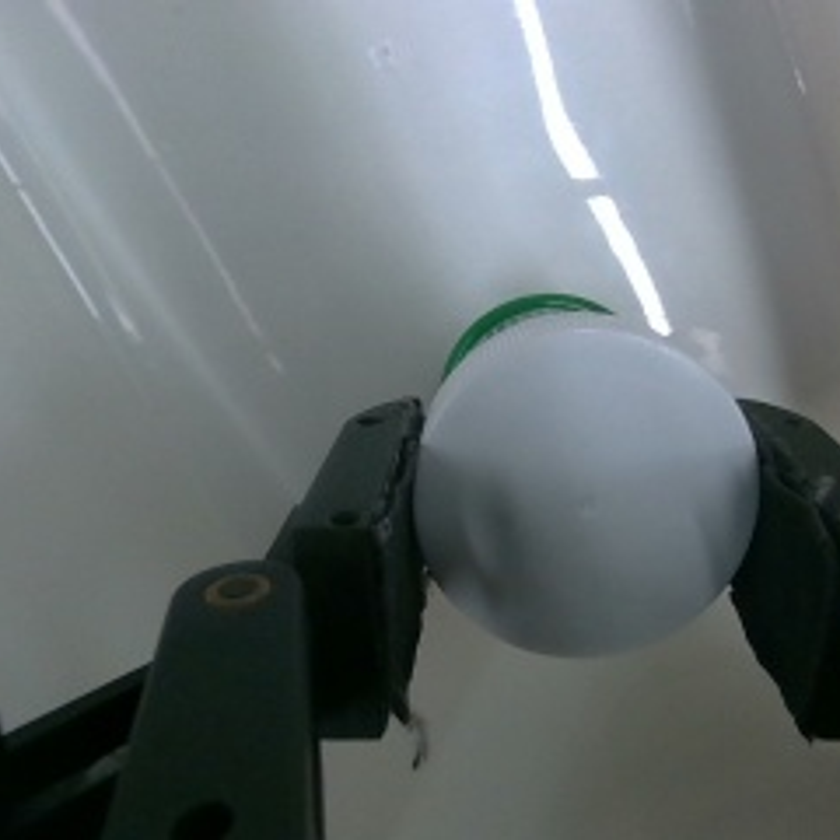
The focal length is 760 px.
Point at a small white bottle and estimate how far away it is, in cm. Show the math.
Pixel: (579, 488)
Endpoints: (497, 635), (660, 342)
Size in the image = √((660 - 497)² + (635 - 342)²) = 335 px
Physical size ≈ 3.9 cm
Distance from the camera = focal length × physical size / size in the image = 760 × 3.9 / 335 = 8.8 cm
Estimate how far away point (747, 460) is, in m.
0.09
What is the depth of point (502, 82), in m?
0.15
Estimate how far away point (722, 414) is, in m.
0.09
